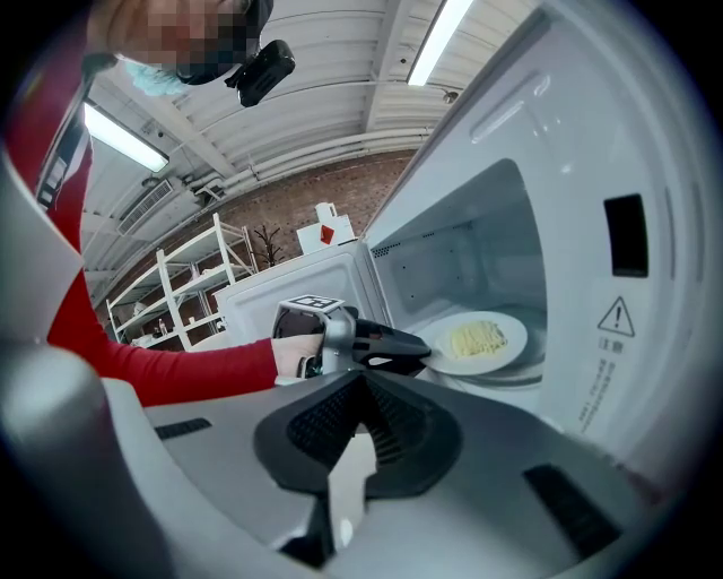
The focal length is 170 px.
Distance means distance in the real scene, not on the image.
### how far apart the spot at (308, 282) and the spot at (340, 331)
18.0 cm

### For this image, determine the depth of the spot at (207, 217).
180.5 cm

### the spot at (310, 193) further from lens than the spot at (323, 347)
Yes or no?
yes

